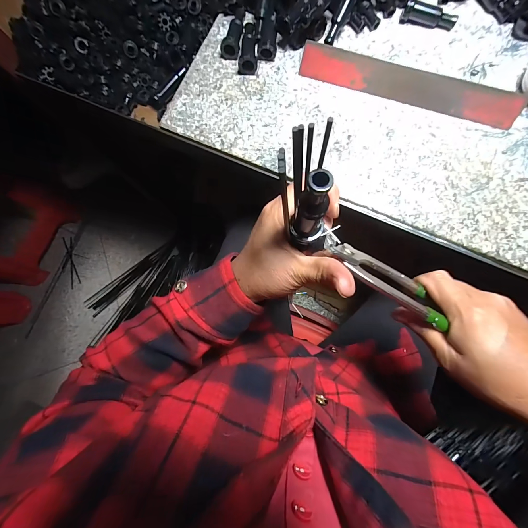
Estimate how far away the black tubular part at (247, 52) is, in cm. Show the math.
Endpoints: (247, 22), (247, 75)
True span ≈ 6.8 cm
Span in the image = 75 − 22 = 53 px
Focal length ≈ 280 px
Distance = focal length × true span ÷ span in the image = 280 × 6.8 ÷ 53 = 35.9 cm
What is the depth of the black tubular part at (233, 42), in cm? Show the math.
Endpoints: (234, 18), (227, 60)
True span ≈ 5.5 cm
Span in the image = √((234 − 227)² + (60 − 18)²) = 43 px
Distance = focal length × true span ÷ span in the image = 280 × 5.5 ÷ 43 = 35.8 cm
